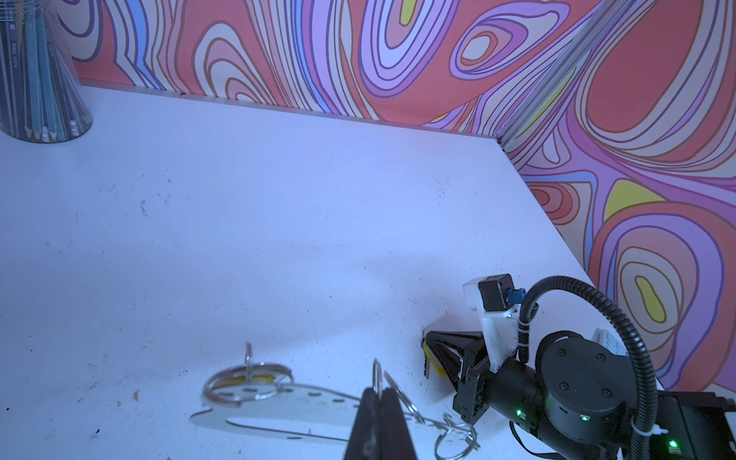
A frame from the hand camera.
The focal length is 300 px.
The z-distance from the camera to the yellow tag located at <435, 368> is 40 cm.
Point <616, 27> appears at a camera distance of 66 cm.
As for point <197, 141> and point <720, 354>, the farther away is point <720, 354>.
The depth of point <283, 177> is 49 cm.
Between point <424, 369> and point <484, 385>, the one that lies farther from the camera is point <424, 369>.
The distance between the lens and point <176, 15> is 45 cm.
